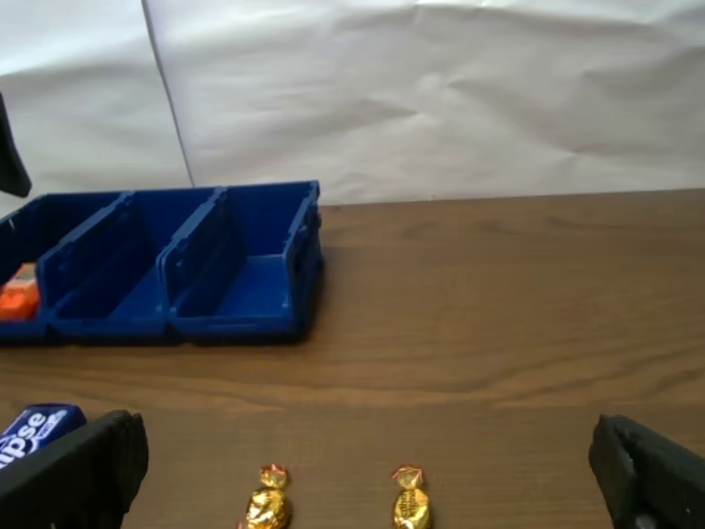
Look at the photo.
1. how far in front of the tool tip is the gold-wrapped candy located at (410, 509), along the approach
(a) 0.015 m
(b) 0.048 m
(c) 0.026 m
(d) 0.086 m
d
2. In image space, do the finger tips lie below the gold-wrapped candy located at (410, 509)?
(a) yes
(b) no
b
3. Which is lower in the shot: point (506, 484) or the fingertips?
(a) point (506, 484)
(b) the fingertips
a
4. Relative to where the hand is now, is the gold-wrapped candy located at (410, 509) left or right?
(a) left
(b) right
b
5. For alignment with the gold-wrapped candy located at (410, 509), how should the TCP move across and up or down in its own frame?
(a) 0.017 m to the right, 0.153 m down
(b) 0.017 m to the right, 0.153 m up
a
